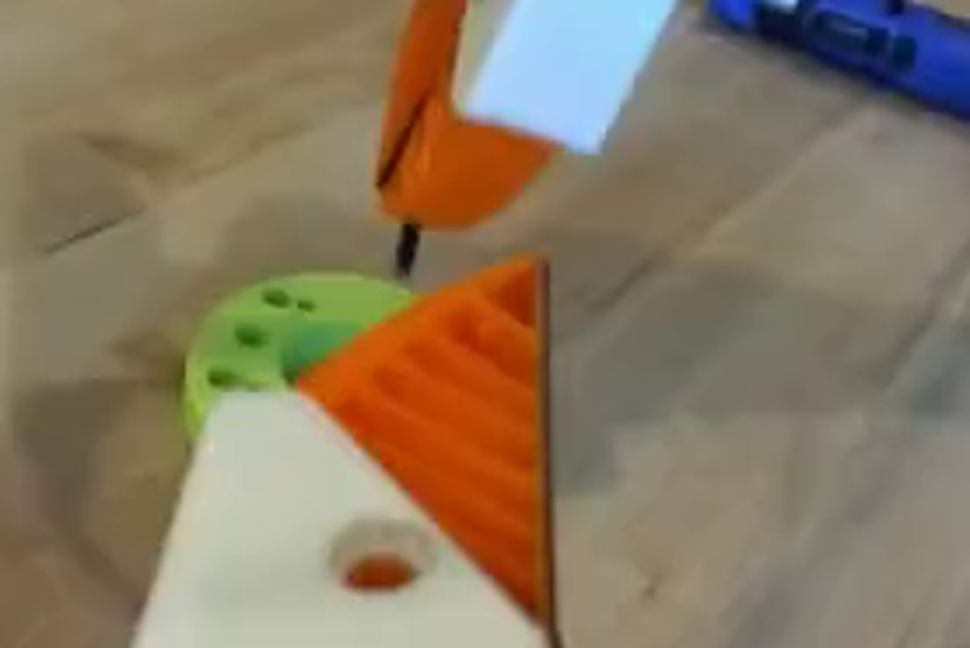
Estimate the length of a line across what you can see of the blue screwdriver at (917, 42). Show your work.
Real span: about 4.7 cm
Opposite edges: (900, 97), (930, 4)
Apparent span = sqrt((930 - 900)^2 + (97 - 4)^2) = 98 px
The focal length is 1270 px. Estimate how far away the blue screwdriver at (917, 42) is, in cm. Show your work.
Depth = focal length * real span / apparent span = 1270 * 4.7 / 98 = 60.9 cm
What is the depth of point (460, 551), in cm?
11.1
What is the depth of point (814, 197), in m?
0.54
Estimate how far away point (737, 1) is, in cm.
64.0
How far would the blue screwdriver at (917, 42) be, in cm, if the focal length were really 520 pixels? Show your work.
Depth = focal length * real span / apparent span = 520 * 4.7 / 98 = 24.9 cm
